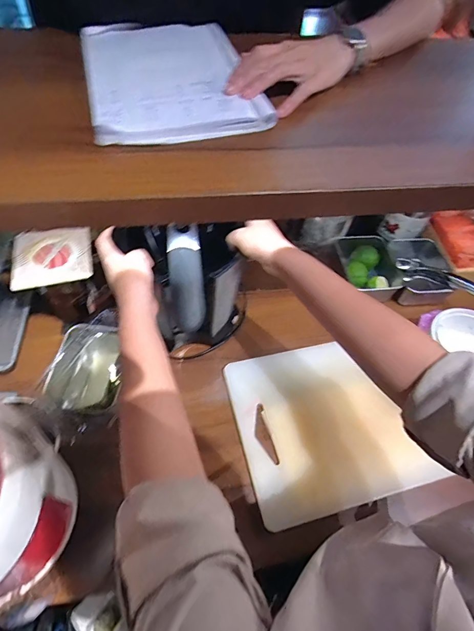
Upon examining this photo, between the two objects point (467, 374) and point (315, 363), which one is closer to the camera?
point (467, 374)

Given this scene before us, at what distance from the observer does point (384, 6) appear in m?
0.516

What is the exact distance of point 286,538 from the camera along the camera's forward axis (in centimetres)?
46.3

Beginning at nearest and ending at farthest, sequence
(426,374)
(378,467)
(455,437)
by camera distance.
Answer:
(455,437), (426,374), (378,467)

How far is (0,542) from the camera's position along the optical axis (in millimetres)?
339

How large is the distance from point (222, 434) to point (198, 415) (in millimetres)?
48

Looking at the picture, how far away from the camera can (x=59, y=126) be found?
1.230 feet

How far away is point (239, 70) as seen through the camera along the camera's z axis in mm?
408

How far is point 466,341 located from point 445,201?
1.257 ft

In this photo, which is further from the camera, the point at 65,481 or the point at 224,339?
the point at 224,339

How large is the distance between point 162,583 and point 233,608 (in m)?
0.048

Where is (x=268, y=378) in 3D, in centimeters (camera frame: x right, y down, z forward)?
(5.2, 10.3, 57.0)

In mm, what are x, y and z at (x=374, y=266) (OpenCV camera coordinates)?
(277, -99, 705)

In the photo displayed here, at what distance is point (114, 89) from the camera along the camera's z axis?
399mm

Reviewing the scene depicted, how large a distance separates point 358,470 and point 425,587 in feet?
0.982

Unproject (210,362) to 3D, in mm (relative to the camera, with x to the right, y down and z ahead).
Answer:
(-45, 80, 596)

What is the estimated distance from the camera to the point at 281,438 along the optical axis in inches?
20.90

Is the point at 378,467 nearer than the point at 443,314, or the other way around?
the point at 378,467

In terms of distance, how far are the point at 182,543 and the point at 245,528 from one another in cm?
26.1

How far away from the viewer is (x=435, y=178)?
480mm

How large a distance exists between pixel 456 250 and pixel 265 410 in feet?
1.586

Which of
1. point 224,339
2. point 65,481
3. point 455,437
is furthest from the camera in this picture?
point 224,339

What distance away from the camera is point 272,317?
66.5 cm
